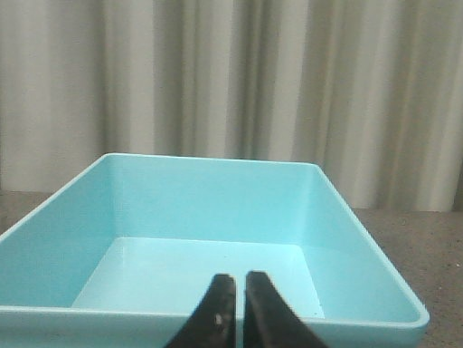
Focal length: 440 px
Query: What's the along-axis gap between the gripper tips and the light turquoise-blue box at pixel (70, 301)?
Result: roughly 23.2 centimeters
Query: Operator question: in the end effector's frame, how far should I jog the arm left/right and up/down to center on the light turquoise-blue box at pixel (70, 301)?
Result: 14.0 centimeters left / 14.3 centimeters down
